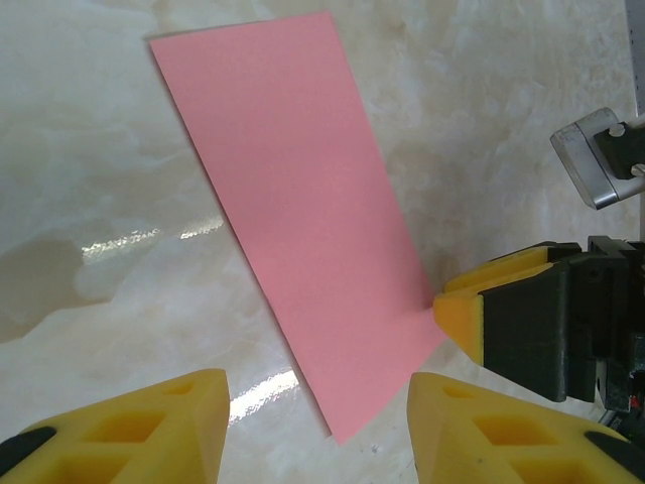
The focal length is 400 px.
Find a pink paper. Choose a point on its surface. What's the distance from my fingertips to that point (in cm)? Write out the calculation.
Where the fingertips would meet: at (319, 390), depth ≈ 9.4 cm
Pink paper: at (265, 93), depth ≈ 17.4 cm
Forward = object depth - fingertip depth = 17.4 - 9.4 = 8.0 cm
Right of the fingertips ≈ -2.3 cm
Down from the fingertips ≈ -10.1 cm
Distance = √(forward² + right² + down²) = √(8.0² + (-2.3)² + (-10.1)²) = 13.1 cm
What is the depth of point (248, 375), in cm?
16.8
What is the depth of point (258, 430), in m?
0.171
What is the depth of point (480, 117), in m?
0.269
